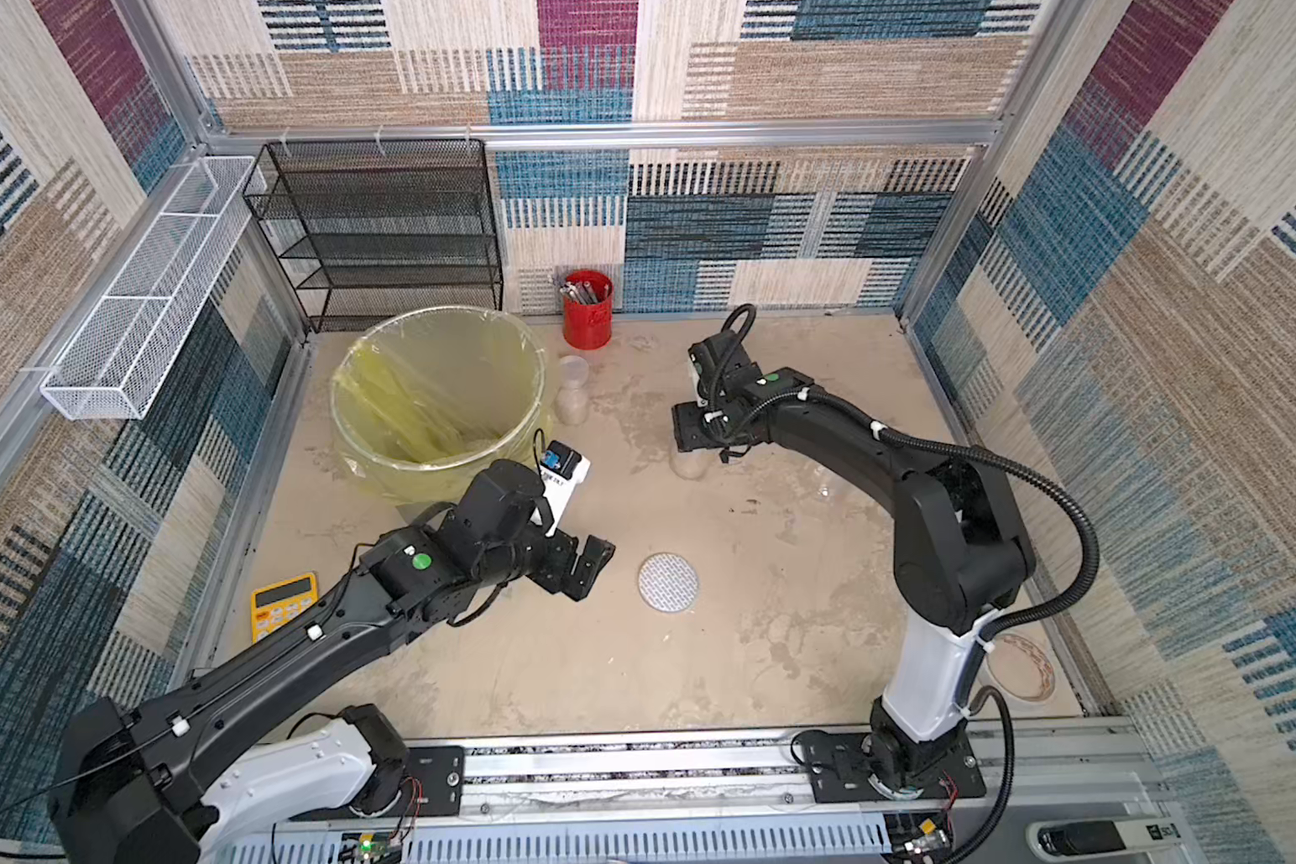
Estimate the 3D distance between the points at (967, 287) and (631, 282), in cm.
57.9
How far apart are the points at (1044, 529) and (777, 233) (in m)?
0.617
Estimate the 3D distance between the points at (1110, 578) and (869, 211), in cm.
64.2
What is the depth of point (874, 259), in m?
1.182
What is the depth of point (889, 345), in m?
1.196
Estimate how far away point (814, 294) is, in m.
1.250
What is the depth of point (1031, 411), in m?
0.945
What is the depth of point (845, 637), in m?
0.857
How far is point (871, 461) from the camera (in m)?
0.564
